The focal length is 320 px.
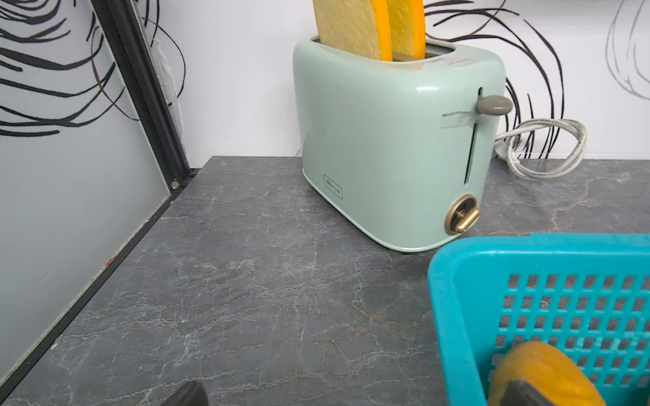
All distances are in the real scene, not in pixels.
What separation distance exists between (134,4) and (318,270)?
0.409 metres

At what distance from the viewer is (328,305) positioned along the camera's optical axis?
27.5cm

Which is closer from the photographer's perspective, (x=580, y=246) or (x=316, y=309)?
(x=580, y=246)

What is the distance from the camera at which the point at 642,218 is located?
1.095ft

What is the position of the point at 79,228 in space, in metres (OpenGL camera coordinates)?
(-0.270, -0.028, -0.382)

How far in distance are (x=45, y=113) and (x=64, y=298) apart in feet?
0.583

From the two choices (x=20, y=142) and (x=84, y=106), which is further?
(x=84, y=106)

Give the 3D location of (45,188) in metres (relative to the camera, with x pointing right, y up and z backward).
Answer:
(-0.278, 0.012, -0.351)

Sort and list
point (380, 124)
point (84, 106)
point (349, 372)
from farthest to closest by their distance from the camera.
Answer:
point (84, 106) > point (380, 124) > point (349, 372)

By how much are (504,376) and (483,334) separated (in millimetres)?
29

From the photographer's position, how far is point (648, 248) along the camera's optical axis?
0.521 feet

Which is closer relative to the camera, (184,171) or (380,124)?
(380,124)

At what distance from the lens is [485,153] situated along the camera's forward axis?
276mm

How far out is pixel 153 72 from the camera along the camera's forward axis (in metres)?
0.469

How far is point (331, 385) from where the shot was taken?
0.719ft

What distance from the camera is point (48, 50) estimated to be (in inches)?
14.36

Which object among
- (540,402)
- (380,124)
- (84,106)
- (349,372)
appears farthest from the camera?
(84,106)

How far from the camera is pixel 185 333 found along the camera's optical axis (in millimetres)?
268

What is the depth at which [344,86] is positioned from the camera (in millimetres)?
284

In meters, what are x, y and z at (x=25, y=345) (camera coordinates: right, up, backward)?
(-0.277, -0.126, -0.318)

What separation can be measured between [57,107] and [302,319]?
0.334 m

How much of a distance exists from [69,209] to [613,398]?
1.677 feet

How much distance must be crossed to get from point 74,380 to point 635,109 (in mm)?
688
